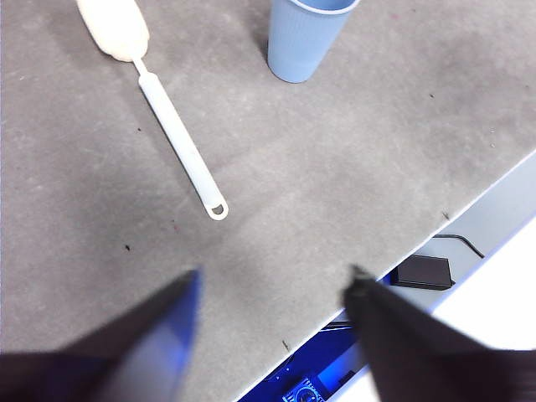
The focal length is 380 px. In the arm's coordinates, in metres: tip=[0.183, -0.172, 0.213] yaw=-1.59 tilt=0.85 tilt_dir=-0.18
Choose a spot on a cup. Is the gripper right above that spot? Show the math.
Cup: pixel (306, 27)
Going straight down, the gripper lands at: (231, 347)
Gap right in the picture ≈ 0.047 m
Gap up in the picture ≈ 0.259 m
Picture right, in the arm's axes = (cos(yaw), sin(yaw)) = (cos(-1.59), sin(-1.59)) = (-0.019, -1.000)
Picture up, in the arm's axes = (-sin(yaw), cos(yaw)) = (1.000, -0.019)
Move = gap right × picture right + gap up × picture up = 0.047 × (-0.019, -1.000) + 0.259 × (1.000, -0.019) = (0.258, -0.052) m
Target = tip + move = (0.183, -0.172) + (0.258, -0.052) = (0.441, -0.224) m
Length of the move = √(0.258² + (-0.052)²) = 0.263 m
Lined up (within 0.02 m)? 0.263 ≥ 0.02, so no
